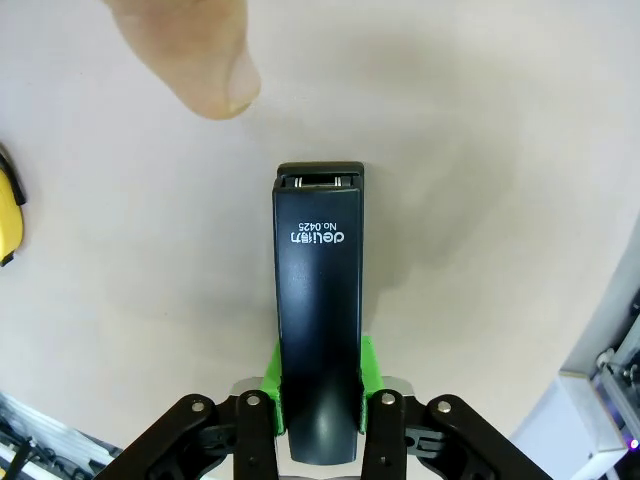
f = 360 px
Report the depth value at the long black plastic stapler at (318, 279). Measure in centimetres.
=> The depth is 10.3 centimetres.
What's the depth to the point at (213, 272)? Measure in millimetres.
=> That's 162 millimetres.
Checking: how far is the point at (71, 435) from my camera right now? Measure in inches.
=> Maybe 21.1 inches.
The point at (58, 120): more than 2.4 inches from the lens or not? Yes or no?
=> yes
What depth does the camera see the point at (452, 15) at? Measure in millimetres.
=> It's about 108 millimetres away.
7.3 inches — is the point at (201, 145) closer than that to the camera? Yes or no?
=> yes
